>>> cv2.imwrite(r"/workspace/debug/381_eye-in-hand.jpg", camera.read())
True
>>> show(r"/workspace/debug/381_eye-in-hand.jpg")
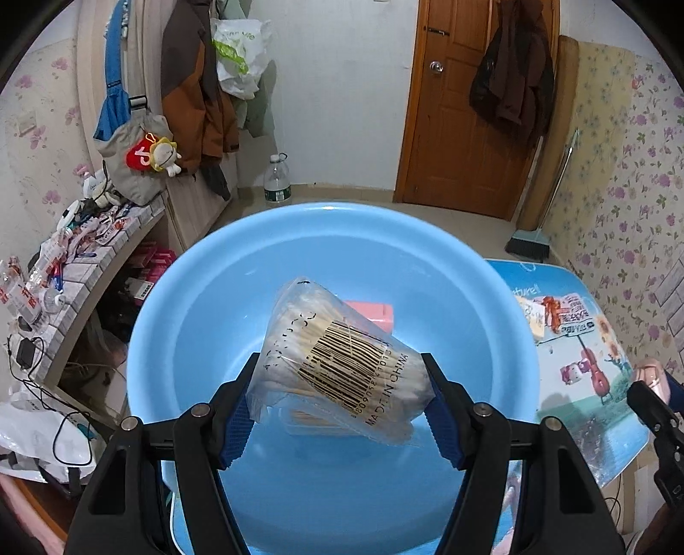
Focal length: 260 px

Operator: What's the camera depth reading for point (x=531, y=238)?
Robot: 123 centimeters
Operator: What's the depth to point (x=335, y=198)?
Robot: 159 centimeters
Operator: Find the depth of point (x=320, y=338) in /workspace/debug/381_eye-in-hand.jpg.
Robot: 10 centimeters
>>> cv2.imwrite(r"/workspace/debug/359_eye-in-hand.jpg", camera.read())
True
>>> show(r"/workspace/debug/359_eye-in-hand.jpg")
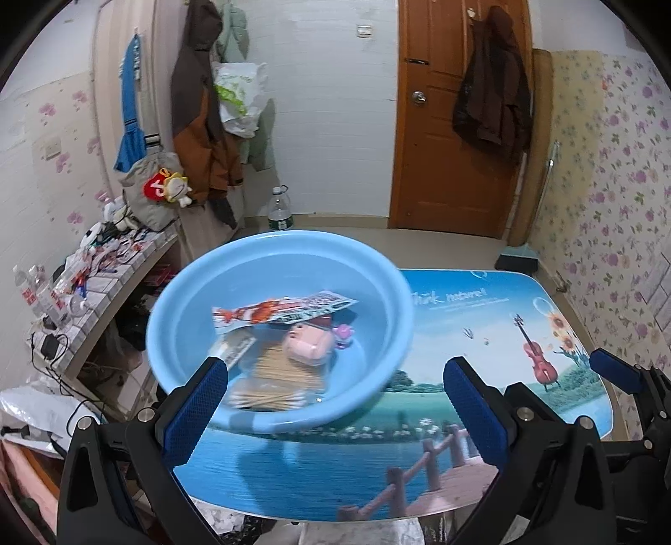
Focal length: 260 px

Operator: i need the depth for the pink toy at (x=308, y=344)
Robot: 23 centimeters
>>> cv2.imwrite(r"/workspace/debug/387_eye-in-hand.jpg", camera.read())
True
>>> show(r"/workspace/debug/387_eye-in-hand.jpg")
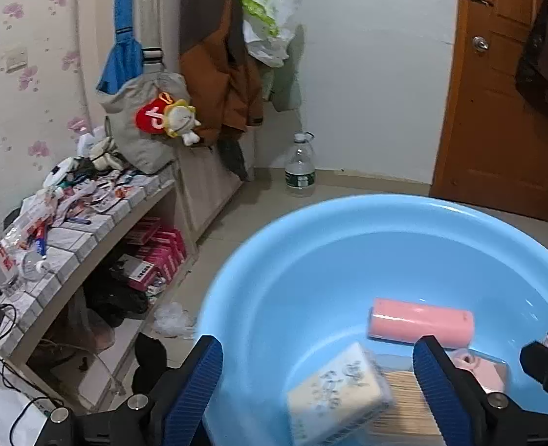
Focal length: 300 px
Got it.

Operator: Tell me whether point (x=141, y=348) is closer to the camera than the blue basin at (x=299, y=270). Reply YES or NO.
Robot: NO
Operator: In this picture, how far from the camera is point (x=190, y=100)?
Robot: 87 centimeters
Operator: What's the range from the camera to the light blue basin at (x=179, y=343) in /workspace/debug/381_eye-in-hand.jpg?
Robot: 16 centimeters
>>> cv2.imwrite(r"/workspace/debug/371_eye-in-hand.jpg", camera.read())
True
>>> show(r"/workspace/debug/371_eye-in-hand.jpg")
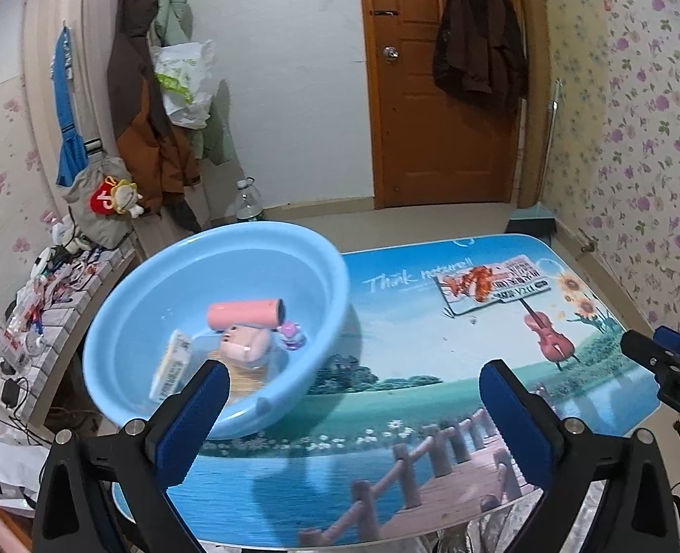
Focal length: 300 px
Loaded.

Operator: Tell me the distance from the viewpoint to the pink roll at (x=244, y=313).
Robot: 31 centimeters
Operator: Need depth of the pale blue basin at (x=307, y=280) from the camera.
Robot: 30 centimeters
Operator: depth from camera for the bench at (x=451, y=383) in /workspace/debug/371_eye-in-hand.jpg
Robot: 25 centimeters
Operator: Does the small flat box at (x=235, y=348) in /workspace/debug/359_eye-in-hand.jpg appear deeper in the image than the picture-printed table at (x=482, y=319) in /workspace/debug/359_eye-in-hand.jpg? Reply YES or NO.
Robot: NO
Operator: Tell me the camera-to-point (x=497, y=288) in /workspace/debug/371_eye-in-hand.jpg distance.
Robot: 33 centimeters
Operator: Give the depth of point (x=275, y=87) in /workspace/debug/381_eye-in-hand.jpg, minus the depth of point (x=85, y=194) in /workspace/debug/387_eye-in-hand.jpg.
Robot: 32 centimeters
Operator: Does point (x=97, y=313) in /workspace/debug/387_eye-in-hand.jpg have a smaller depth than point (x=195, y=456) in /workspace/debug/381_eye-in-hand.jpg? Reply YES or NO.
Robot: NO
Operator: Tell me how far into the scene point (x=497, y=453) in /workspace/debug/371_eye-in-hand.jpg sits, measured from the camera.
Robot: 19 centimeters
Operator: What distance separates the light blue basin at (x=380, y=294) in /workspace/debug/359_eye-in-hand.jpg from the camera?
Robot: 27 centimeters
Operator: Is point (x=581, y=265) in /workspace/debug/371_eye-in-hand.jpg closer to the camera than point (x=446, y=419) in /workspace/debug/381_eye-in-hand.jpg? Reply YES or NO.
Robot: NO
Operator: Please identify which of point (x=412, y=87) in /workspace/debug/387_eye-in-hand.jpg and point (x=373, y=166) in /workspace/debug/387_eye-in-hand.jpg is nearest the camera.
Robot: point (x=412, y=87) in /workspace/debug/387_eye-in-hand.jpg
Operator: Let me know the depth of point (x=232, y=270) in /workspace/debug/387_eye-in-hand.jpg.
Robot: 18 centimeters
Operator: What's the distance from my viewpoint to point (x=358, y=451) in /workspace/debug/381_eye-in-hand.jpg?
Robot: 16 centimeters
